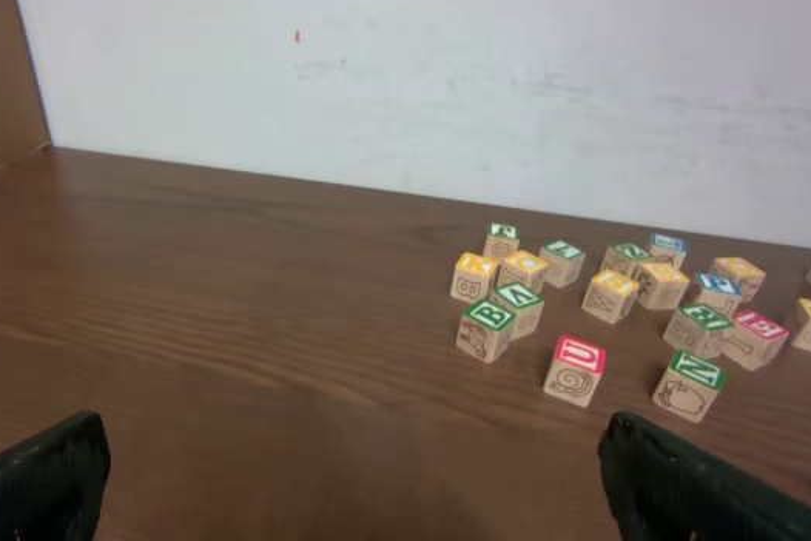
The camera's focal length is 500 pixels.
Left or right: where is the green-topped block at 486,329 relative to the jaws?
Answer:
right
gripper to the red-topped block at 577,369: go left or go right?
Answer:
right
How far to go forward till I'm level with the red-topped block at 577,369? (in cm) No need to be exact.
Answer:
19
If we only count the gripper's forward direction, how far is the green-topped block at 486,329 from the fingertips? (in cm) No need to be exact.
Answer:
23
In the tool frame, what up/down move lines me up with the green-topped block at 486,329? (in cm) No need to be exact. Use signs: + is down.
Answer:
12
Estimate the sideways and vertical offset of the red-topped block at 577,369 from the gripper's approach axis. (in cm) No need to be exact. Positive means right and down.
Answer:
15, 13
